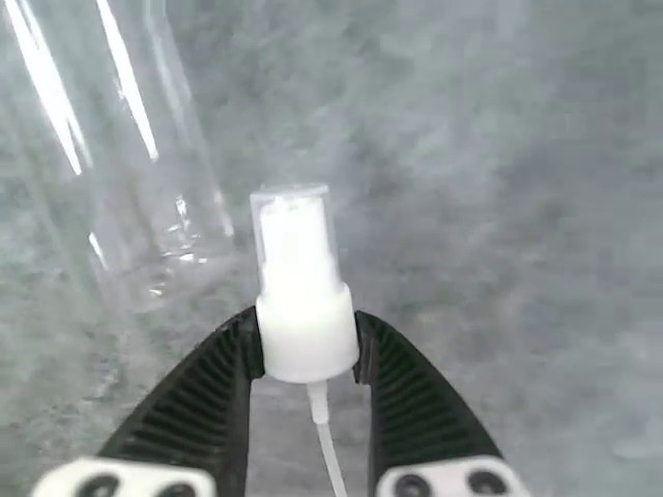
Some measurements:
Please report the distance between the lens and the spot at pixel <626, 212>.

about 0.162 m

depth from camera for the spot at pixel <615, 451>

about 0.202 m

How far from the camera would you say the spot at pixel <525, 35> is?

about 0.137 m

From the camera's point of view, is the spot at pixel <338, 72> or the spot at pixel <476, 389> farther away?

the spot at pixel <476, 389>

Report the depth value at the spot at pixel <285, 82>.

about 0.134 m

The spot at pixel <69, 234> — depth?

about 0.141 m

